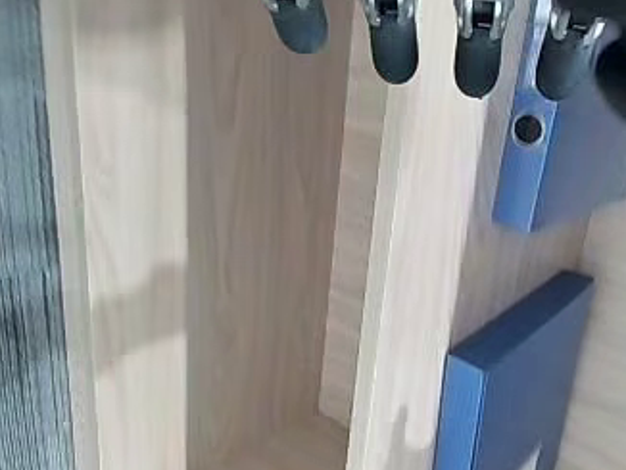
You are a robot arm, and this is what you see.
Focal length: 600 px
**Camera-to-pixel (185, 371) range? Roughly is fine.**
766 mm.

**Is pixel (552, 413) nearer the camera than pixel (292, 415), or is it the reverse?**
Pixel (552, 413).

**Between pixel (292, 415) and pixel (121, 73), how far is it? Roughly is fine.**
541 mm.

